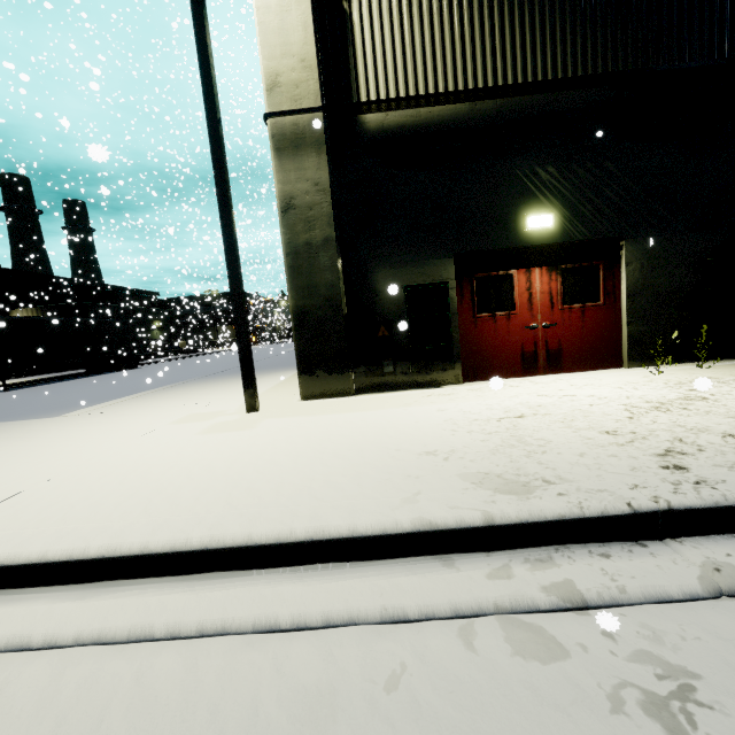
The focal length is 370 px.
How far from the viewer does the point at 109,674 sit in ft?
5.58

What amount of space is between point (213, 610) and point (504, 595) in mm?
1506

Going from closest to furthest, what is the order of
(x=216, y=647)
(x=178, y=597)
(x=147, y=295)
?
(x=216, y=647) < (x=178, y=597) < (x=147, y=295)

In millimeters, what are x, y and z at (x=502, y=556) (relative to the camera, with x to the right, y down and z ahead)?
(785, 1099, 2139)

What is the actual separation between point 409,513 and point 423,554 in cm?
24

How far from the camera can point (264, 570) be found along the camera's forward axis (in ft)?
7.29

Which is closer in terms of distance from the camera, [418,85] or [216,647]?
[216,647]

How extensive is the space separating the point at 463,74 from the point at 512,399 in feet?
18.1

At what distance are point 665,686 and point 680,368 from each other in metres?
6.54

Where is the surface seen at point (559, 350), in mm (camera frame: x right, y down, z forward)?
(3572, -309, 6824)

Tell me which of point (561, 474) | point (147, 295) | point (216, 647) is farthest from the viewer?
point (147, 295)

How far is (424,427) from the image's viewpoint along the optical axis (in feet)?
13.8

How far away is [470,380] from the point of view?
6.92 metres

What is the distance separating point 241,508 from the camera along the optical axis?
8.74 feet

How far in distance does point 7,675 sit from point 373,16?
8754 mm

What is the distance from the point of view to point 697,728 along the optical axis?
1256 mm

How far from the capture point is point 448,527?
7.16ft

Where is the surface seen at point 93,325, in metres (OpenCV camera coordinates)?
(-19.38, -2.97, 26.00)

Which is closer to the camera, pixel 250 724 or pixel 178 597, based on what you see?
pixel 250 724

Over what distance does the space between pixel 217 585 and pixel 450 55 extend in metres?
8.01

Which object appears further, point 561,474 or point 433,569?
point 561,474

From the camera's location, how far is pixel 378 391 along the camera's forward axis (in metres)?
6.86

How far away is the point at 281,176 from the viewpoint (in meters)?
6.27
